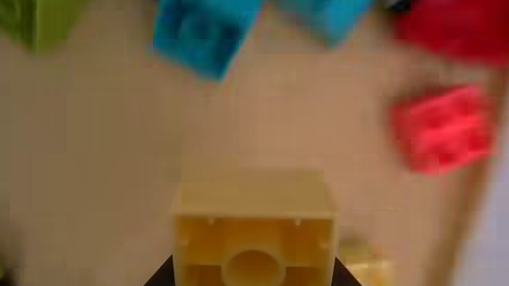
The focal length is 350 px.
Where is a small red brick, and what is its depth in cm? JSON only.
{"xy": [443, 129], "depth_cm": 14.6}
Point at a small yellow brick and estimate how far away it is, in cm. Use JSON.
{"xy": [372, 273], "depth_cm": 15.3}
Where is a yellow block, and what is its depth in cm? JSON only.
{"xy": [255, 282], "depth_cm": 7.1}
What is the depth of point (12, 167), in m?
0.149
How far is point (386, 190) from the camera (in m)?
0.169
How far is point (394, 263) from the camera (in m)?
0.175
